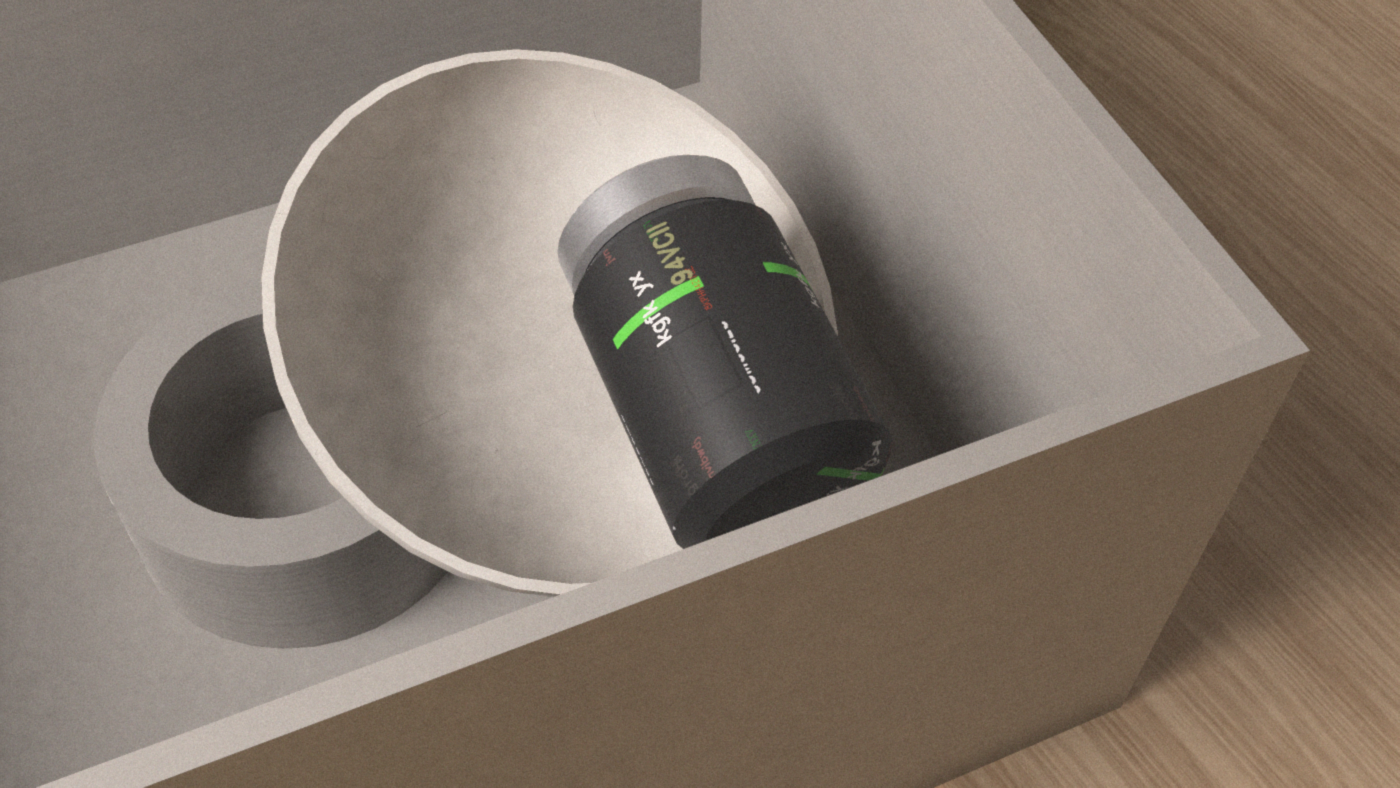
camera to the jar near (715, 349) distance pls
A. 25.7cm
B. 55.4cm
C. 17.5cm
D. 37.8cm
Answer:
D
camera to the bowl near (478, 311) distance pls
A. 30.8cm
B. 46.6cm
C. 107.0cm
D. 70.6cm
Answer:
B
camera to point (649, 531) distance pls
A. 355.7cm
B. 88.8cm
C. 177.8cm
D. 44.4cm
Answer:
D
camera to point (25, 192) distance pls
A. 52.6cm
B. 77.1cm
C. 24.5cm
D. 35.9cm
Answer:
A
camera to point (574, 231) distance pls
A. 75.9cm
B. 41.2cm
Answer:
B
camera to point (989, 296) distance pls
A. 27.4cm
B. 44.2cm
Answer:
B
